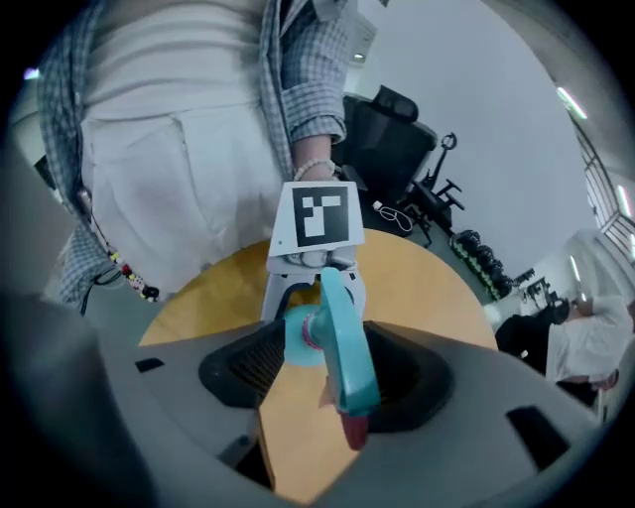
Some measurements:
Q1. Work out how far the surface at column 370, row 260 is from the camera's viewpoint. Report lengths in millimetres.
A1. That's 333 millimetres.

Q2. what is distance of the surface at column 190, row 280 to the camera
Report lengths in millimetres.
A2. Its depth is about 202 millimetres.

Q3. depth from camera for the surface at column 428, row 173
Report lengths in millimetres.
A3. I'd say 1302 millimetres.

